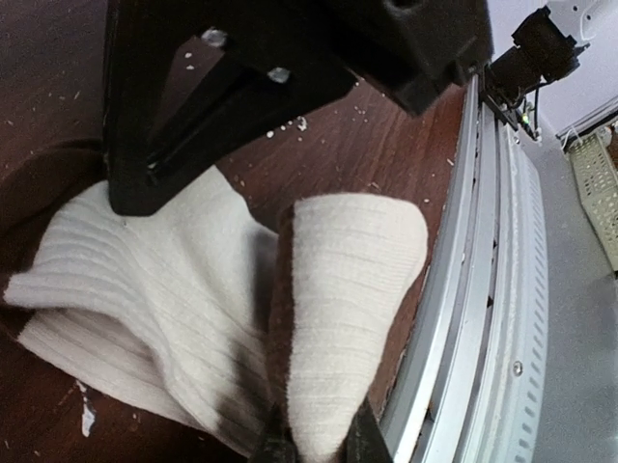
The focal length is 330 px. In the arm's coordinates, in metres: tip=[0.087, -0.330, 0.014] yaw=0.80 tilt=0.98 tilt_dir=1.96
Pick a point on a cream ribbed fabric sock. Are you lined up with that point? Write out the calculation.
Cream ribbed fabric sock: pixel (194, 340)
Going straight down, the gripper lands at: (302, 403)
Offset right in the image ≈ -0.039 m
Offset up in the image ≈ 0.019 m
Image right, in the arm's axes = (cos(yaw), sin(yaw)) = (cos(0.80), sin(0.80)) = (0.697, 0.717)
Image up, in the arm's axes = (-sin(yaw), cos(yaw)) = (-0.717, 0.697)
Move = offset right * image right + offset up * image up = -0.039 * (0.697, 0.717) + 0.019 * (-0.717, 0.697) = (-0.041, -0.015) m
New position = tip + move = (0.087, -0.330) + (-0.041, -0.015) = (0.046, -0.345) m
Distance to move = sqrt((-0.041)^2 + (-0.015)^2) = 0.044 m
Lined up (within 0.02 m)? 0.044 >= 0.02, so no
